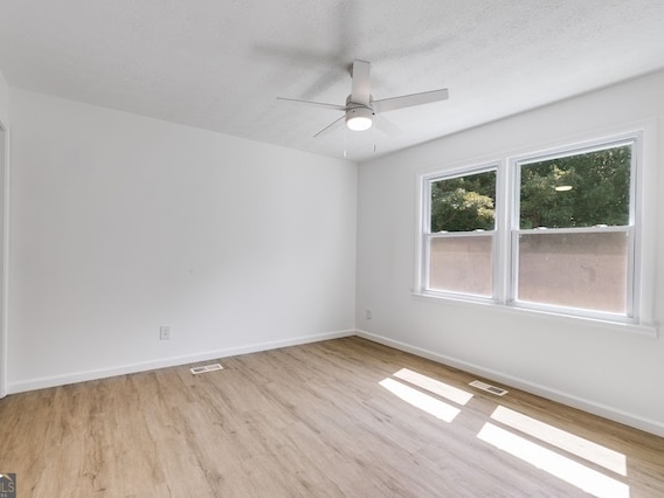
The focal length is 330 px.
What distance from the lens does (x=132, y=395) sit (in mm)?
2761

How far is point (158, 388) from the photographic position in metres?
2.92

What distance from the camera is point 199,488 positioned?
1753 millimetres

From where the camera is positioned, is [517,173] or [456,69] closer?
[456,69]

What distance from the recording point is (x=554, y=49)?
7.30 ft

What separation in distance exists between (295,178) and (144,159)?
1.79 m

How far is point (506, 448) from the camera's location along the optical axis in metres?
2.23

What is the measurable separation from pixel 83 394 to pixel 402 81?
3691mm

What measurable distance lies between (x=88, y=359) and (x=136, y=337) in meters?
0.43

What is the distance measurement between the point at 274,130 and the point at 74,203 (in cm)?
208

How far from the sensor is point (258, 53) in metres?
2.24

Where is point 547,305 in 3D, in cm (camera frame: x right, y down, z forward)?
(194, 51, 312)

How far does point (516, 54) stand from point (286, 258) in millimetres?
3095

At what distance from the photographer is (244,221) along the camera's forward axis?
13.0 feet

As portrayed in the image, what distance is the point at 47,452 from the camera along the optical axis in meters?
1.96

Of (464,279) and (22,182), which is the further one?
(464,279)

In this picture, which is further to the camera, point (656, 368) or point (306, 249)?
point (306, 249)

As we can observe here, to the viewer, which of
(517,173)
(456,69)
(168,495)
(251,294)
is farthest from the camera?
(251,294)

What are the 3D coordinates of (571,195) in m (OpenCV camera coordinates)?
(2.06, -0.46, 3.00)

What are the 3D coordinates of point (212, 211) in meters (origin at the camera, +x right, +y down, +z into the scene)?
(-1.37, -0.43, 3.72)

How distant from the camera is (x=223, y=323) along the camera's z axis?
3.81 metres

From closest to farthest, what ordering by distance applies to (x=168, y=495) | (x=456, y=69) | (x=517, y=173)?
(x=168, y=495)
(x=456, y=69)
(x=517, y=173)

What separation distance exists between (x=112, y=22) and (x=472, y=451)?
345 centimetres
